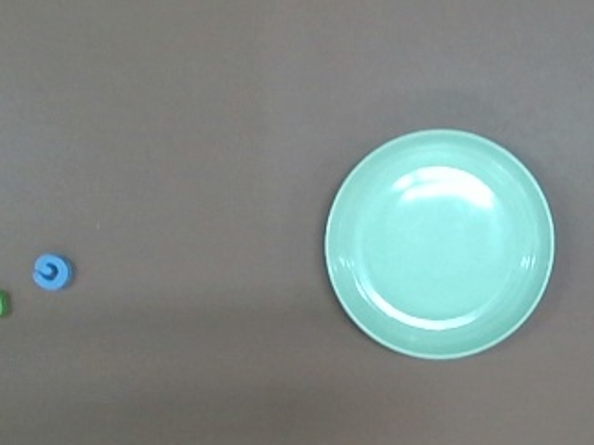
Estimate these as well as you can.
is the pale mint green plate over 10 cm wide
True or false?
True
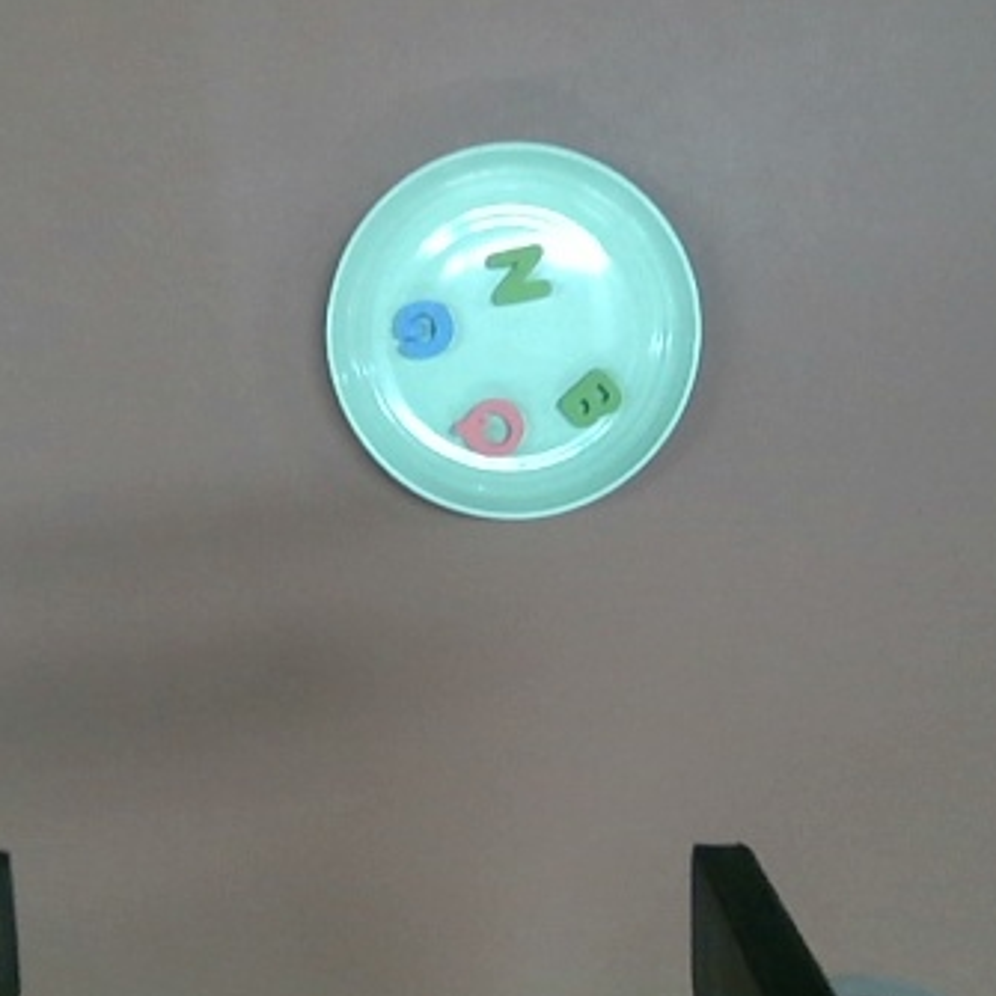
is the mint green plate over 30 cm wide
True or false?
False
